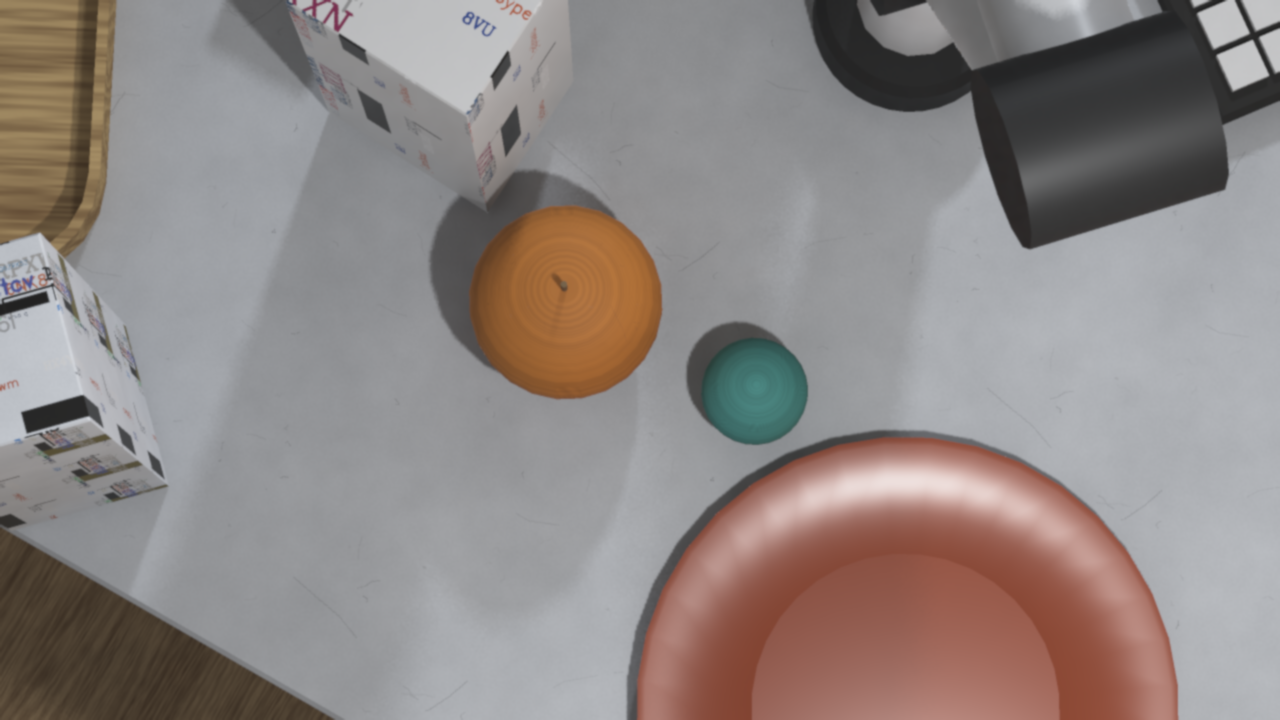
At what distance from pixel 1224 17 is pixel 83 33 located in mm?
466

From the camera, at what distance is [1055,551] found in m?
1.468

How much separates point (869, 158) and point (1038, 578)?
185 millimetres

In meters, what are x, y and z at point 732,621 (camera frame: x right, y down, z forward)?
(0.037, 0.104, 1.465)

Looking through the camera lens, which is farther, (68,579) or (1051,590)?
(68,579)

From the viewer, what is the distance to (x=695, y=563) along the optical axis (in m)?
1.464

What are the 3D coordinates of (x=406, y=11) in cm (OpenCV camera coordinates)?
(-8.3, -12.4, 131.0)

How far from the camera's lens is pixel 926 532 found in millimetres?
1473

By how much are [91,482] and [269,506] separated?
95mm

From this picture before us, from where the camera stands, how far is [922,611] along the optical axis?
1.472 m

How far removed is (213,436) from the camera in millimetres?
1485

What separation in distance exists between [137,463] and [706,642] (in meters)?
0.239

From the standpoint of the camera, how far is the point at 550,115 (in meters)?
1.501

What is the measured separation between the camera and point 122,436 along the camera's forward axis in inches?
53.37

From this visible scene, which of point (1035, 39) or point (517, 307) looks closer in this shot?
point (1035, 39)

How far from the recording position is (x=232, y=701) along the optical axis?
209.0 cm

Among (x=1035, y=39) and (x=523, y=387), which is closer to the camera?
(x=1035, y=39)
